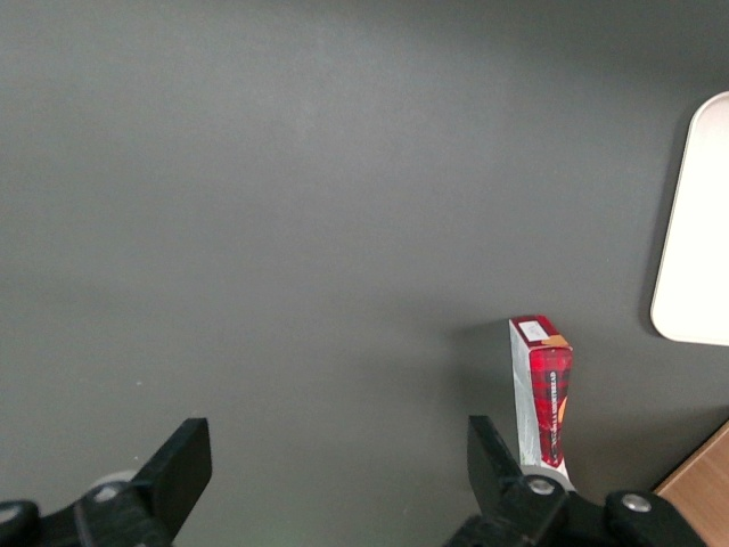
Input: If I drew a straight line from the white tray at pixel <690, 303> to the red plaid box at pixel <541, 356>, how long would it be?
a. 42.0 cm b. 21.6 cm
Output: b.
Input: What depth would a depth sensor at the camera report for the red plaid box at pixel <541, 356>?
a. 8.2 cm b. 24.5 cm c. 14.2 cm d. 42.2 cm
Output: d.
